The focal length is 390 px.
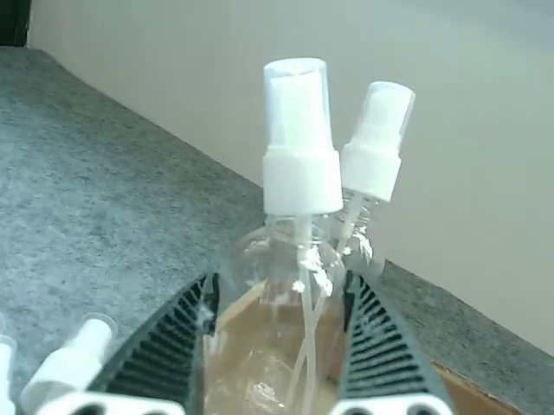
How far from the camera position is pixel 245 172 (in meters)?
0.42

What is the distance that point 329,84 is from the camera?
0.36 meters

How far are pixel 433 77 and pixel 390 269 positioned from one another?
0.541ft

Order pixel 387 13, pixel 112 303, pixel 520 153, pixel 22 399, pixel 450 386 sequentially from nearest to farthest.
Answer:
pixel 22 399 → pixel 450 386 → pixel 112 303 → pixel 520 153 → pixel 387 13

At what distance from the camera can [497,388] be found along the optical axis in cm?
25.1

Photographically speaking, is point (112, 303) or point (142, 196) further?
point (142, 196)

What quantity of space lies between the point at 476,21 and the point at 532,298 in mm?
220

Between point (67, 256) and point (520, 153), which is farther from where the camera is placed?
point (520, 153)

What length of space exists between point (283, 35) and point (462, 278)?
0.899 ft

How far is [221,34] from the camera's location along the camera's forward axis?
403 mm

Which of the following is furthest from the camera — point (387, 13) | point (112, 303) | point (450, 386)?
point (387, 13)

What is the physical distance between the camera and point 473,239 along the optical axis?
1.066ft

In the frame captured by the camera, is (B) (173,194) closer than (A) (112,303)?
No

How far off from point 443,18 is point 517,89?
78 mm

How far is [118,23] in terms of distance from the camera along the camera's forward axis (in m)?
0.47

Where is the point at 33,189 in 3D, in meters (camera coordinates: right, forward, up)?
(-0.172, 0.265, 0.012)

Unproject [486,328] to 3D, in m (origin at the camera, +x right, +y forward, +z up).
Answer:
(0.161, 0.314, -0.096)

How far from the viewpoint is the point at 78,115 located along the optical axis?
1.330 feet

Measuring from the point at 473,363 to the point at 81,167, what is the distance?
0.33 meters

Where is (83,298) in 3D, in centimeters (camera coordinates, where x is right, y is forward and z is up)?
(-10.3, 19.9, -4.6)

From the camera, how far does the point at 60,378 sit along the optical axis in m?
0.14

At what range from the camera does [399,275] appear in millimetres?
343

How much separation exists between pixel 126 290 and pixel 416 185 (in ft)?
0.80
